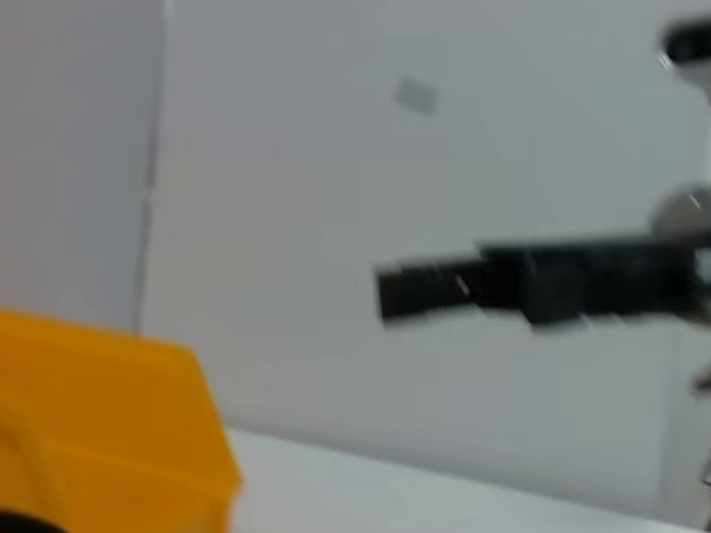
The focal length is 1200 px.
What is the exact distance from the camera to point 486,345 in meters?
0.866

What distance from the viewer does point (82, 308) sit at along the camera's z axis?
85.7 centimetres

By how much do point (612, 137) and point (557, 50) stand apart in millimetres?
72

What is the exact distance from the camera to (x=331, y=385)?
897mm

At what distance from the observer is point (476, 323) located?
0.867 metres

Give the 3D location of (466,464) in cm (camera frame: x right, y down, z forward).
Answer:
(8.1, 14.4, 87.6)

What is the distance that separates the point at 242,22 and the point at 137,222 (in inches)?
6.68

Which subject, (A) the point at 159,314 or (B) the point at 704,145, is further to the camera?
(A) the point at 159,314

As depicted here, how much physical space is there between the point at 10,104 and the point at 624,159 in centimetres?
40.6

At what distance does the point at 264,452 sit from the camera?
2.819 feet

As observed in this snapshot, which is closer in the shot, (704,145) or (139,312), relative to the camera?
(704,145)

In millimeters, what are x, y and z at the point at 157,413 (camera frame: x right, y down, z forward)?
(-97, 72, 593)

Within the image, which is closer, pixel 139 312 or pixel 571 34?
pixel 571 34

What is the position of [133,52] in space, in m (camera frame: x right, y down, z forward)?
(-0.159, -0.153, 0.867)

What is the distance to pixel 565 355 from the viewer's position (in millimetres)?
853

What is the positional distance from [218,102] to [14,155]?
193 mm

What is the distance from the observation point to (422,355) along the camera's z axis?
0.878m

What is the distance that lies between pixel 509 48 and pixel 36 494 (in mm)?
500

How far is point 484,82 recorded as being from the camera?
849 mm

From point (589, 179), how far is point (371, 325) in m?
0.190

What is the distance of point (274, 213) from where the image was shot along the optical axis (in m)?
0.897
